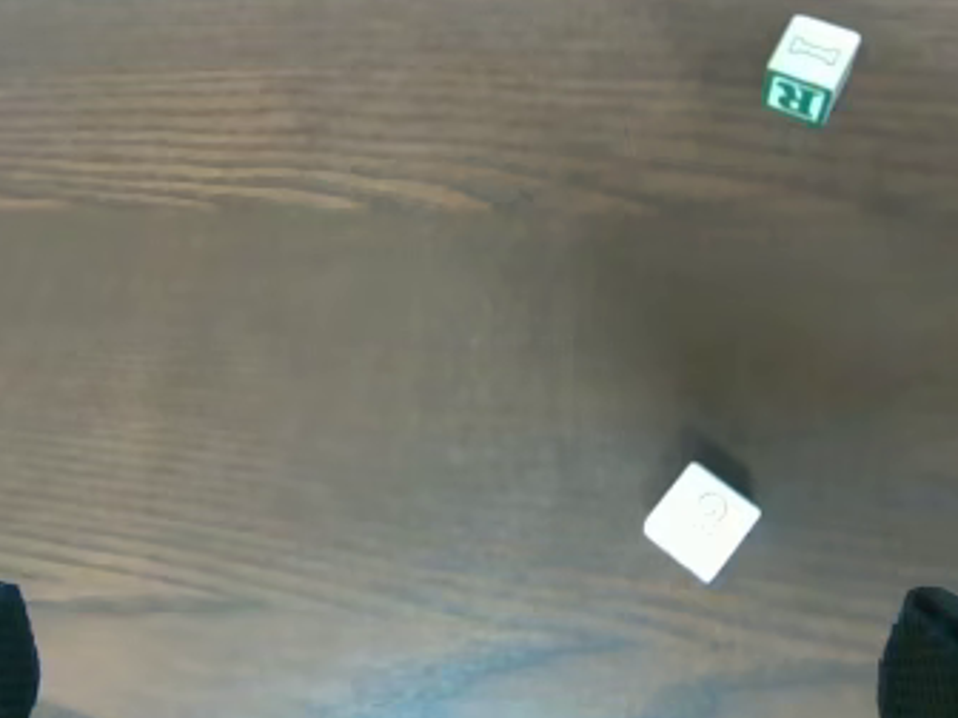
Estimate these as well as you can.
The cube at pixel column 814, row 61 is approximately 3.0 centimetres in width.
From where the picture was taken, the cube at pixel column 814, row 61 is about 38.6 centimetres away.
